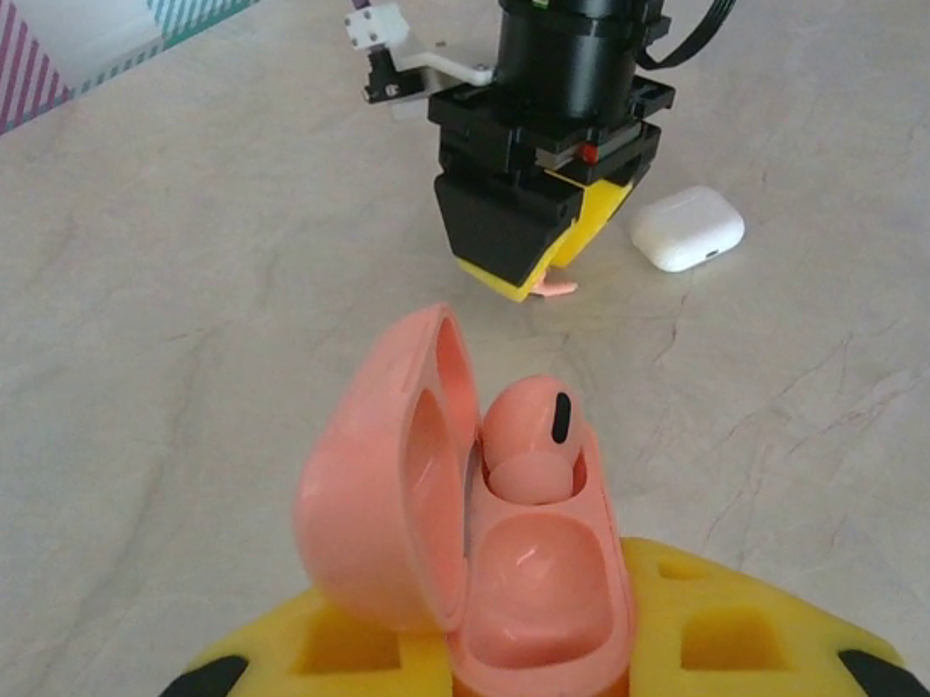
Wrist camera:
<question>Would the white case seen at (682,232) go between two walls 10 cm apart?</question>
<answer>yes</answer>
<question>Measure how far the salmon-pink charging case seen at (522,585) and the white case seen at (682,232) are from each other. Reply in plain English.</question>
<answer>In the real scene, the salmon-pink charging case seen at (522,585) and the white case seen at (682,232) are separated by 30.3 cm, point to point.</answer>
